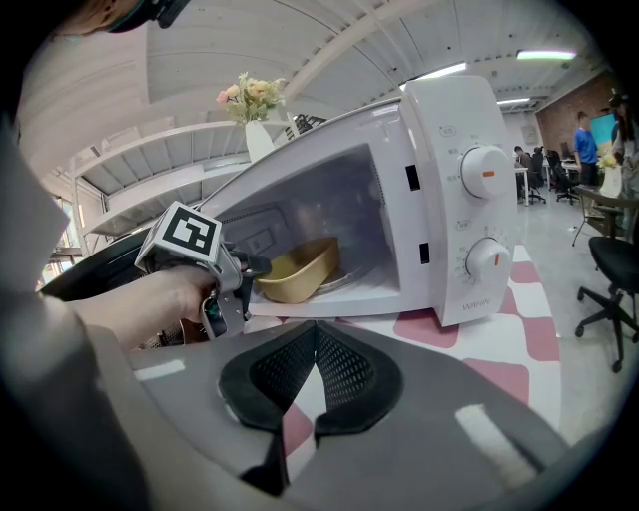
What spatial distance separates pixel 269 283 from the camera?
22.1cm

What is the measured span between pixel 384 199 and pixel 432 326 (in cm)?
16.9

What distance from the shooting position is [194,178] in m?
0.82

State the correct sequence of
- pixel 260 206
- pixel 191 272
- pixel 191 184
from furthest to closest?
pixel 191 184, pixel 260 206, pixel 191 272

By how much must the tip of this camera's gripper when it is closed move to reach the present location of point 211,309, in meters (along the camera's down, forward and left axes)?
(0.014, 0.037, 0.115)

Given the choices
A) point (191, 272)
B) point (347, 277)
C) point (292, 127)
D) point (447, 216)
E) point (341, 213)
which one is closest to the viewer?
point (447, 216)

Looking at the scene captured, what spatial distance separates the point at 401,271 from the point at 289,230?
0.38 metres

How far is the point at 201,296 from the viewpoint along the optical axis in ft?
0.47

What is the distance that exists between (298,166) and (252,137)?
0.32 meters

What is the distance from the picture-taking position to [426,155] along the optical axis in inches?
3.73

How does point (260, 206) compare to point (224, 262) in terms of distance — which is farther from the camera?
point (260, 206)

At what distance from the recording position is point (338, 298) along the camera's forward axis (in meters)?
0.21

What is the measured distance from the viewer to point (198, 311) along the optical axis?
0.14 meters

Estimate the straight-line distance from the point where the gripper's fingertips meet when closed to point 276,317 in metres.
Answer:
0.21

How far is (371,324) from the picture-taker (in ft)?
0.65

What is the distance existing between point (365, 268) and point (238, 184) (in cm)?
24.5

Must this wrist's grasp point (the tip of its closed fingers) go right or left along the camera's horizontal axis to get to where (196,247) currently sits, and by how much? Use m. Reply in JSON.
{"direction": "left", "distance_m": 0.120}

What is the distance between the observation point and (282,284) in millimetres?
214

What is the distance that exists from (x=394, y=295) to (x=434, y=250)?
0.245 feet

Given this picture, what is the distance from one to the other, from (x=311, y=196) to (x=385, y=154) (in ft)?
1.07

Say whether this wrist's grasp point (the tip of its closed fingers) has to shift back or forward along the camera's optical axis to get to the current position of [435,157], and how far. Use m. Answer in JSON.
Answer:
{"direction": "back", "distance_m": 0.018}

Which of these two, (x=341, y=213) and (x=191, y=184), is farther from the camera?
(x=191, y=184)

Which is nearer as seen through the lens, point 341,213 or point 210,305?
point 210,305

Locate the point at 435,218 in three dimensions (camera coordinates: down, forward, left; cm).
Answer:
(-3.0, 11.4, -10.6)

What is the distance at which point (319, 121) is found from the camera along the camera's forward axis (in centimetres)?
356.1

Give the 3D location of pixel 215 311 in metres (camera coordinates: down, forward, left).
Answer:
(0.069, 0.145, 0.117)

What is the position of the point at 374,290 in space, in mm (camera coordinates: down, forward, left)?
(55, 197, -78)
